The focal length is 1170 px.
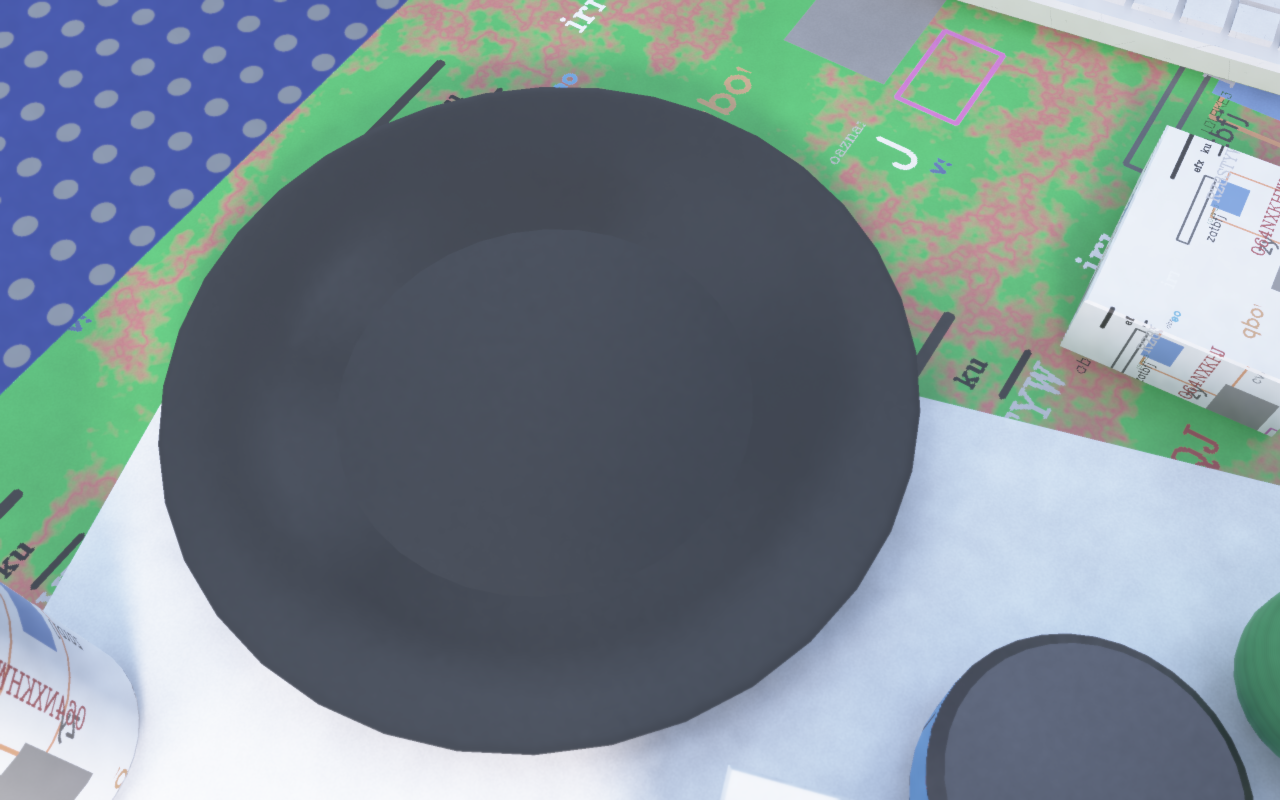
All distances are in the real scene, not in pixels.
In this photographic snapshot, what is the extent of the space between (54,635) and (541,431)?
15.8 cm

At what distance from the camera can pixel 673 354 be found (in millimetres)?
410

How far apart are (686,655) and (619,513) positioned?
0.185 feet

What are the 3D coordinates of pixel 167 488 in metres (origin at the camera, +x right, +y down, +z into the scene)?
(-0.149, 0.028, 0.370)

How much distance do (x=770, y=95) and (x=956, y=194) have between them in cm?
8.5

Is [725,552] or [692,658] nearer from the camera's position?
[692,658]

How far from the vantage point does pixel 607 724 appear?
33.2 cm

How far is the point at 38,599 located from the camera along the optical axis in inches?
14.89

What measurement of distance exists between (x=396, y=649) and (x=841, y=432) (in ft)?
0.510

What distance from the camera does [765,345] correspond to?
408 millimetres

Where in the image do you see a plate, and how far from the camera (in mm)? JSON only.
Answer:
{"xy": [539, 420], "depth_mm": 399}

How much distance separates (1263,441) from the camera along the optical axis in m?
0.392

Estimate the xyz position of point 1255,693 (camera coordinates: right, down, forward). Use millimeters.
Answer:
(168, 80, 320)

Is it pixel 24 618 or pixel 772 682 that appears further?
pixel 772 682

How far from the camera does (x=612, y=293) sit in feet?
1.387

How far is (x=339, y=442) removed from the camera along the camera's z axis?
0.397 meters

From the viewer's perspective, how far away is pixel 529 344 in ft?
1.357
